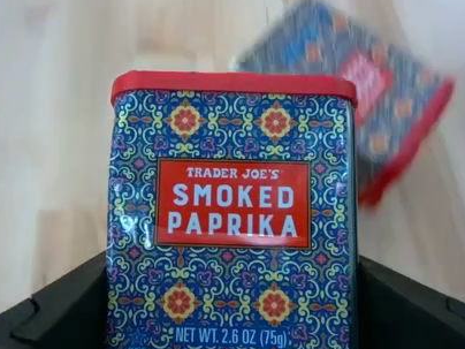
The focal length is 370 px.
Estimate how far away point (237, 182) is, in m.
0.088
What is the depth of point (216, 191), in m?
0.087
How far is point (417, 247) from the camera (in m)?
0.179
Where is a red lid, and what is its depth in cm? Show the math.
Location: (137, 80)
Opposite edges: (113, 87), (355, 89)
Size in pixels = sqrt((355 - 113)**2 + (89 - 87)**2) = 242 px
Physical size ~ 6.0 cm
Depth = focal length * physical size / size in pixels = 370 * 6.0 / 242 = 9.2 cm
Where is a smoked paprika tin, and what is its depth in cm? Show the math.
Location: (231, 253)
Opposite edges: (108, 236), (354, 239)
Size in pixels = sqrt((354 - 108)**2 + (239 - 236)**2) = 246 px
Physical size ~ 5.7 cm
Depth = focal length * physical size / size in pixels = 370 * 5.7 / 246 = 8.6 cm
